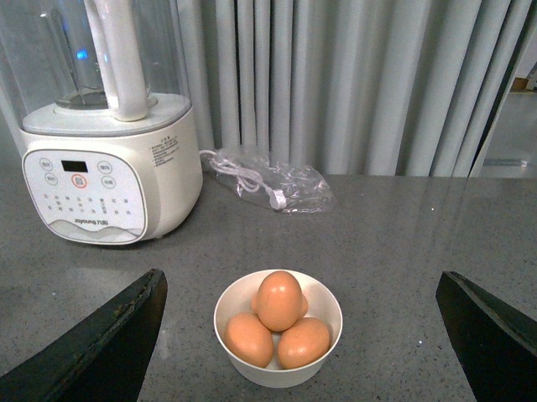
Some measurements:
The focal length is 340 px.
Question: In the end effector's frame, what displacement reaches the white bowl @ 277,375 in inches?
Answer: Should be 0.1 inches to the left, 7.2 inches down and 3.4 inches forward.

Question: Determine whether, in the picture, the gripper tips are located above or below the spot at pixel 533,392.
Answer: The gripper tips appear above the spot at pixel 533,392 in the picture.

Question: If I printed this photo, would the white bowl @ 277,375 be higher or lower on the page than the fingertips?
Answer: The white bowl @ 277,375 is lower in the photo.

